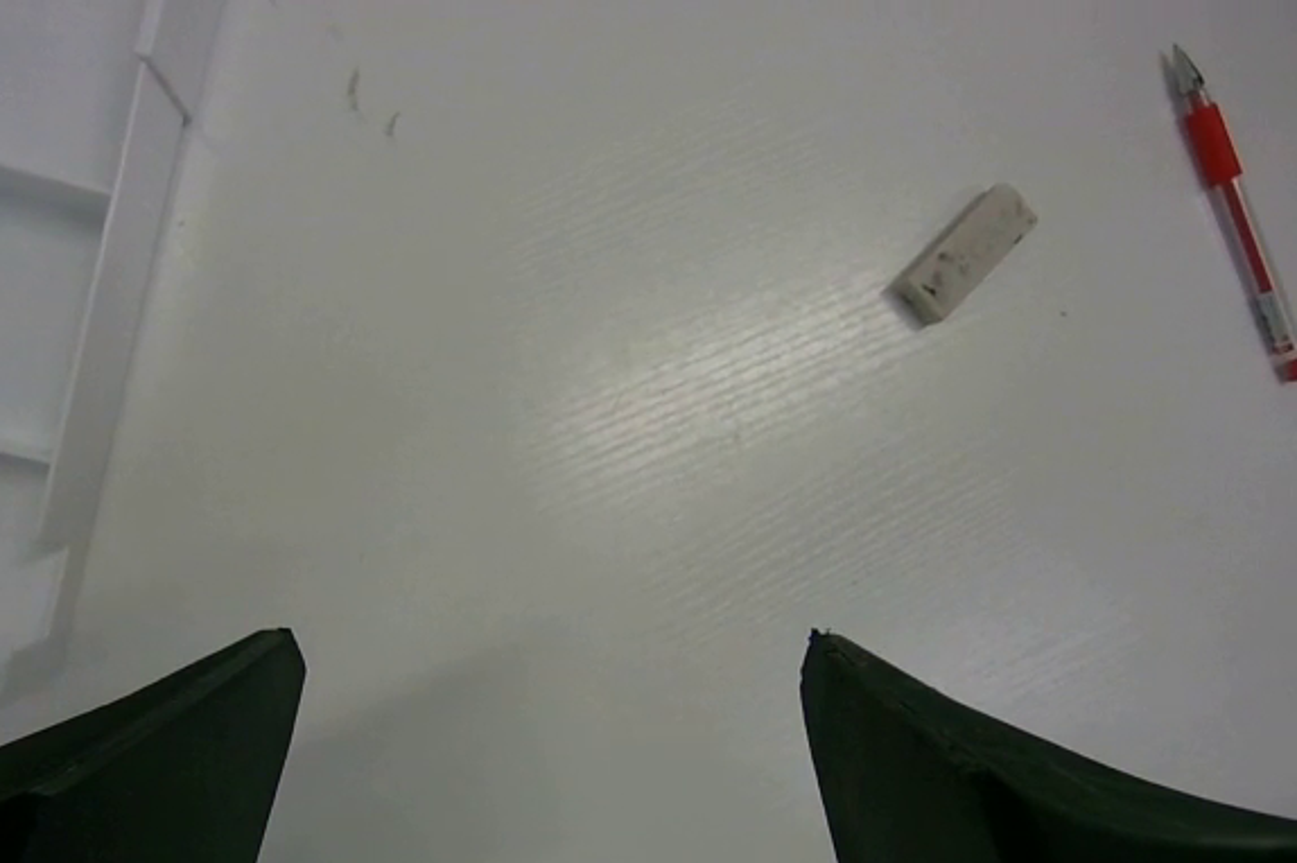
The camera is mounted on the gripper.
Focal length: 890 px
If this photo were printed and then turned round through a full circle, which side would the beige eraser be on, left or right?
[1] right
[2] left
[1] right
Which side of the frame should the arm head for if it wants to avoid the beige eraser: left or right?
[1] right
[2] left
[2] left
